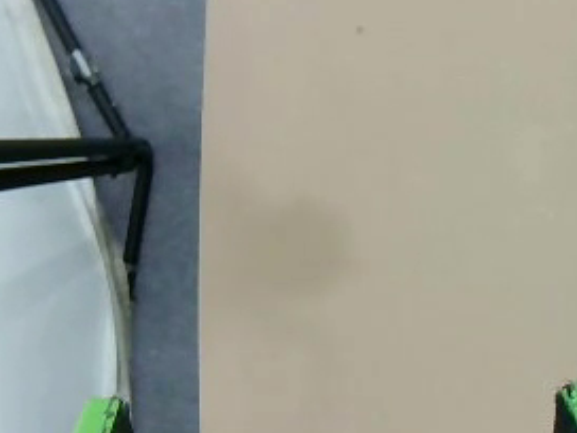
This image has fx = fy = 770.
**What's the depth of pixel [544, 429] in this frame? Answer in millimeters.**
Maybe 384mm.

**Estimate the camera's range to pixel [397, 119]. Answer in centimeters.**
37.6cm.

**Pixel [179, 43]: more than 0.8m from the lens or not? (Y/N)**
Y.

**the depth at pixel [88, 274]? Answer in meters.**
That's 1.202m.

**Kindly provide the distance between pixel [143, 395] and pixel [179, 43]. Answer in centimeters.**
They're about 60.9cm apart.

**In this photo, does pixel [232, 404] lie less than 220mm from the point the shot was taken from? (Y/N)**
N.

